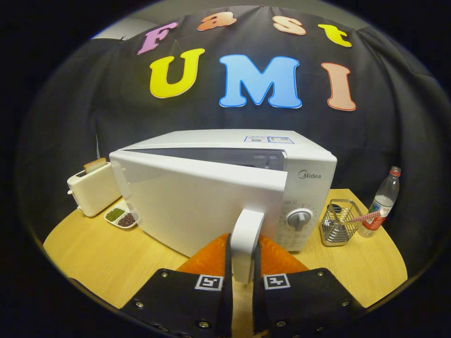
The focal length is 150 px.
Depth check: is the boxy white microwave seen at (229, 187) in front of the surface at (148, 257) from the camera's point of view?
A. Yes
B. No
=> A
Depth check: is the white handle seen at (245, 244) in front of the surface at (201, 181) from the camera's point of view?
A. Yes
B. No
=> A
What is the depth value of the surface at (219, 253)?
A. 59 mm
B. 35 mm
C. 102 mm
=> C
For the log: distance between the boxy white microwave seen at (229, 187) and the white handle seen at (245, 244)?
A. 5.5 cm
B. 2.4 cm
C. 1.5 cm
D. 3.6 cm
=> A
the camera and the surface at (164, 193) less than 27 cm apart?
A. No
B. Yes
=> B
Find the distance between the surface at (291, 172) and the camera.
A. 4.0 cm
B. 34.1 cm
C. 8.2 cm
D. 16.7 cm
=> D
